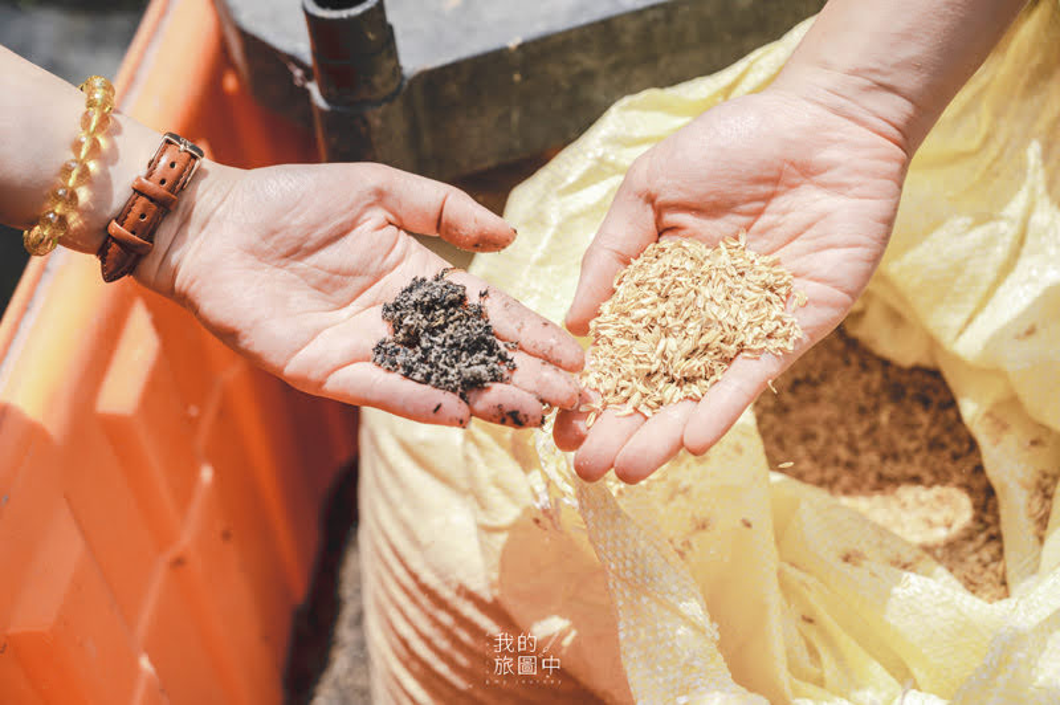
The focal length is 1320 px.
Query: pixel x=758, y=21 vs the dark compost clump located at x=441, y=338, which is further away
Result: Pixel x=758, y=21.
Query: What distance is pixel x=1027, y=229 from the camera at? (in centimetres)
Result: 53.0 cm.
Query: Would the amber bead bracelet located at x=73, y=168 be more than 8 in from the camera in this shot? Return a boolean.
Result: True
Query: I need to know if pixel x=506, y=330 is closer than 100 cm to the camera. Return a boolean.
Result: True
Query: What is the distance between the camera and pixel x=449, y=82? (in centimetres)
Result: 57.7 cm.
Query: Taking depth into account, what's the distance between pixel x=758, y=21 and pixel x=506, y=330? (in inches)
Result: 9.2 in.
